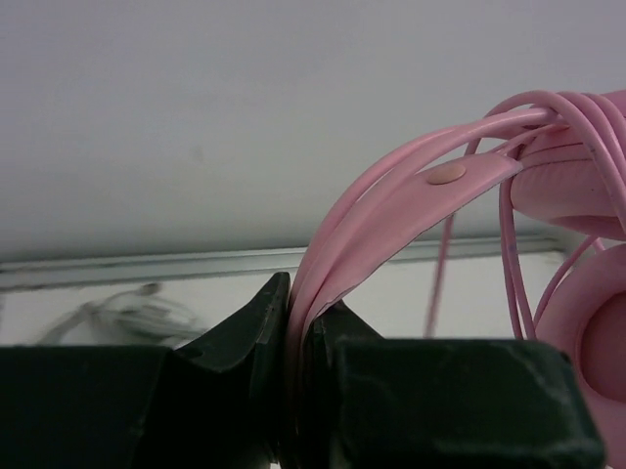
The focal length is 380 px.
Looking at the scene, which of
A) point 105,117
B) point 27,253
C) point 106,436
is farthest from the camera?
point 27,253

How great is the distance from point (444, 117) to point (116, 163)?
455 millimetres

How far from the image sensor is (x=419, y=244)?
2.670ft

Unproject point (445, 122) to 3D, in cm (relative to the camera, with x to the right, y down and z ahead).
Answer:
(19.1, -17.3, 56.1)

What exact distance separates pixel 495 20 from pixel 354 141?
0.222 m

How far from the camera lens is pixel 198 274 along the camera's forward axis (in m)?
0.638

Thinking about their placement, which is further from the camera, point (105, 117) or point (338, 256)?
point (105, 117)

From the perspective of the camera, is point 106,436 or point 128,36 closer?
point 106,436

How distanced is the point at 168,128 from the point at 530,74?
0.486m

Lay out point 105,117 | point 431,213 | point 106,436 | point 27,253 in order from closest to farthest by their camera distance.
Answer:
point 106,436 → point 431,213 → point 105,117 → point 27,253

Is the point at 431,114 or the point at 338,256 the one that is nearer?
the point at 338,256

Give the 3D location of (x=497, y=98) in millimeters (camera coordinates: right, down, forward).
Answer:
(259, -202, 541)

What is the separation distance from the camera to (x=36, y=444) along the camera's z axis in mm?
29

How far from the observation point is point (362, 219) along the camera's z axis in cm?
11.0

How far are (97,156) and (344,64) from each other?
0.326 m

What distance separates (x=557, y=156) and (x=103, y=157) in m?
0.501

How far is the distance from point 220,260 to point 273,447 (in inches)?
23.65

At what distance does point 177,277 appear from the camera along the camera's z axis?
0.625 m

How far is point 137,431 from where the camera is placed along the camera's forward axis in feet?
0.103

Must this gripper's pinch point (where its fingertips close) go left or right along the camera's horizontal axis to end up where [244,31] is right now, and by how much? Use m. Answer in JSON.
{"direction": "left", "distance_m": 0.068}

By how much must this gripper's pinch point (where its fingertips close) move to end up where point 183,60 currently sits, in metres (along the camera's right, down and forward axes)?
(-0.135, -0.207, 0.253)

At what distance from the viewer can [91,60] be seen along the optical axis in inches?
15.12

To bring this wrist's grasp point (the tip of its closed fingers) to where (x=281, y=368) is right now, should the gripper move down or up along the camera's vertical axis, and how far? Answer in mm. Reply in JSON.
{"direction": "down", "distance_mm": 19}

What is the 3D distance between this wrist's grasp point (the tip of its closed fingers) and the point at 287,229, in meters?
0.550

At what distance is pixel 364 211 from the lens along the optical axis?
11.0cm

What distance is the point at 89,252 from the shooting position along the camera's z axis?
0.620m

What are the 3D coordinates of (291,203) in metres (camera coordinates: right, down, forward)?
(-0.040, -0.060, 0.641)
